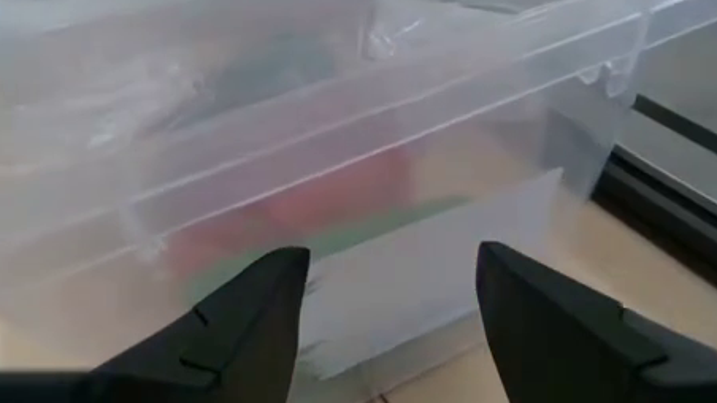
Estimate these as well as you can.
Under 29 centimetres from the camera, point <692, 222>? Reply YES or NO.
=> YES
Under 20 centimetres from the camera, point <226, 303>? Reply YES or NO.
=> YES
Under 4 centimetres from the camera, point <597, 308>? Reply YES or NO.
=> NO
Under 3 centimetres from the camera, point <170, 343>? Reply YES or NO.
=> NO
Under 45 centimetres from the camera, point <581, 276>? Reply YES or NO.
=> YES
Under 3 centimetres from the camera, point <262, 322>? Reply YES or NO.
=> NO
